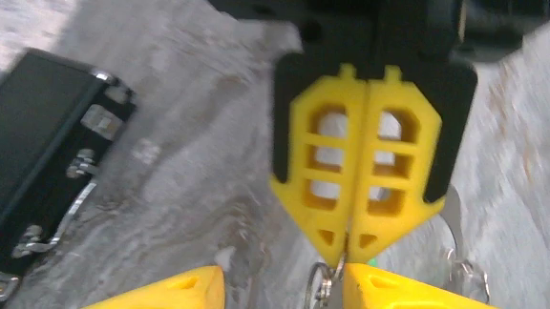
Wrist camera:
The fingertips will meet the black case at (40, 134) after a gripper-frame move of 25.6 centimetres to the left, 8.9 centimetres down and 29.1 centimetres forward.
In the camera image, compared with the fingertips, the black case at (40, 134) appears higher.
